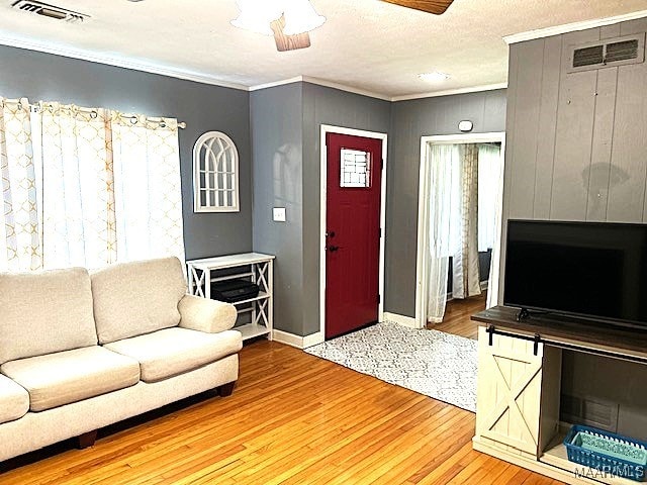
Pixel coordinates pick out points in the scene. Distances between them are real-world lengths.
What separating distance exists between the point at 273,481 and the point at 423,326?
3.12m

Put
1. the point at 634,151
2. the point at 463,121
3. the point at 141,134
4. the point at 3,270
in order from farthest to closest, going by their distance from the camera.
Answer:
the point at 463,121 > the point at 141,134 > the point at 3,270 > the point at 634,151

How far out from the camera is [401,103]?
17.2 feet

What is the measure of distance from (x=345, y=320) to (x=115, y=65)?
10.1 ft

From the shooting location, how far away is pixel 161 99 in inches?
166

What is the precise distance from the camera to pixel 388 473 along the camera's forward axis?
2.69 metres

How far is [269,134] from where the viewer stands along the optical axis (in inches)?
187

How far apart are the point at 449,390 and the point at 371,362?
0.78m

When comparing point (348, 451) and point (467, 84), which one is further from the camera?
point (467, 84)

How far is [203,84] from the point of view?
4.52 metres

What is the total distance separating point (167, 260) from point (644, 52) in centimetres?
338

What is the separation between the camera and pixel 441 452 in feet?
9.55

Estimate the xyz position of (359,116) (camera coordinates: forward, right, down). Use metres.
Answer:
(4.97, 0.35, -1.24)

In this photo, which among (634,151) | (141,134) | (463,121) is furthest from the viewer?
(463,121)

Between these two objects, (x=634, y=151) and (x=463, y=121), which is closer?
(x=634, y=151)

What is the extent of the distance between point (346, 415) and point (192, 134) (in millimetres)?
2712

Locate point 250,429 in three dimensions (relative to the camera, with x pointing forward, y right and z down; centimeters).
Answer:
(315, -46, 117)

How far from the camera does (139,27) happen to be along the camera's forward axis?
304 centimetres

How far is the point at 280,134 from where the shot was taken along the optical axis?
15.2 feet

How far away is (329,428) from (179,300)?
155 centimetres

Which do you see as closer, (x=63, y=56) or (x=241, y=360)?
(x=63, y=56)

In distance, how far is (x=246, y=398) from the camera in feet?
11.8

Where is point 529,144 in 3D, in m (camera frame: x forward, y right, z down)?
(3.07, 1.25, -0.59)
